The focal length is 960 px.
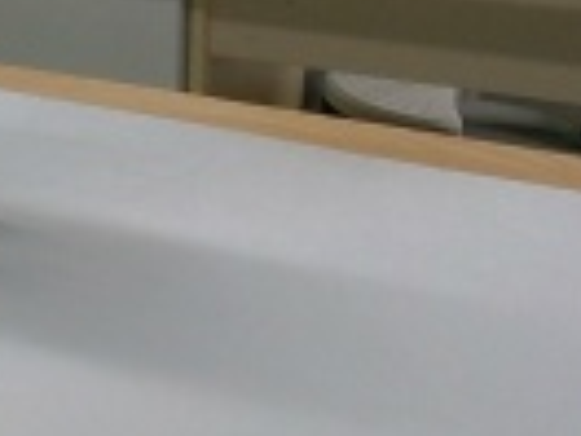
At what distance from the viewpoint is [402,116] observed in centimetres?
199.1

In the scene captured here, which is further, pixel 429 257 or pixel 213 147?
pixel 213 147

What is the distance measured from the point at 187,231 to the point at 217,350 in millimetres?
81

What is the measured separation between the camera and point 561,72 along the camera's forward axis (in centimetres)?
145.0

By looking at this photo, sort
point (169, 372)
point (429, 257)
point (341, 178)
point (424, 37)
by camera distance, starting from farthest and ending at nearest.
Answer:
point (424, 37)
point (341, 178)
point (429, 257)
point (169, 372)

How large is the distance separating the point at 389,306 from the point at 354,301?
0.011 metres

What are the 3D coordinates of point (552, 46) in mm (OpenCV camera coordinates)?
(348, -233, 1438)

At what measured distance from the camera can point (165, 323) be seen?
11.96 inches

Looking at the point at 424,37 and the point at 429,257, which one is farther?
the point at 424,37

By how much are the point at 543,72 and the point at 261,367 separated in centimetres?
124.8

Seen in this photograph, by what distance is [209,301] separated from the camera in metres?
0.317

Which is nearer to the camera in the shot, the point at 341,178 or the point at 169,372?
the point at 169,372

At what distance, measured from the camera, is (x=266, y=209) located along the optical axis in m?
0.387

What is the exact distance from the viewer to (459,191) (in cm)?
41.3

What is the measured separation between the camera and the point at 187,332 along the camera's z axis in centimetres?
30.0

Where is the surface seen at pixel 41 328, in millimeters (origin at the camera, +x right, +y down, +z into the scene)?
(-79, 35, 294)

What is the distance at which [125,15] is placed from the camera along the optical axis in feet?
5.045

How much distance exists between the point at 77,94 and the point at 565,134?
171.5cm

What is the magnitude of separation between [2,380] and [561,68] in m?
1.286

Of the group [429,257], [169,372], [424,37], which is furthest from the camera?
[424,37]

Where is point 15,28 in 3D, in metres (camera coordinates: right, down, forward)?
(-0.469, -0.324, 1.599)

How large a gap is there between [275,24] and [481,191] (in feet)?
3.839

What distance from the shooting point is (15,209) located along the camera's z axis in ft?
1.219
